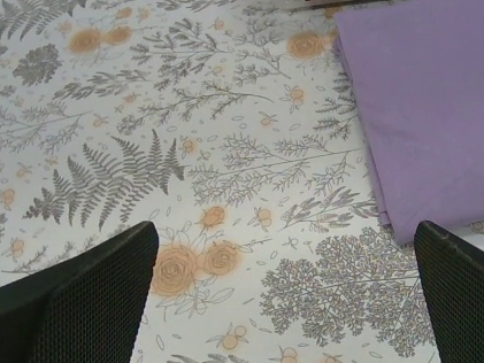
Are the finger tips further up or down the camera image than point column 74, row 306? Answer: In the camera image, the finger tips appear further up.
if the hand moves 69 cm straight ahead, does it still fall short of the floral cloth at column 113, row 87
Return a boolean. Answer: false
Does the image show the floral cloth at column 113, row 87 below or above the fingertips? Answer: In the image, the floral cloth at column 113, row 87 is above the fingertips.
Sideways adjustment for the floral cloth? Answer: From here, 19.0 cm to the left.
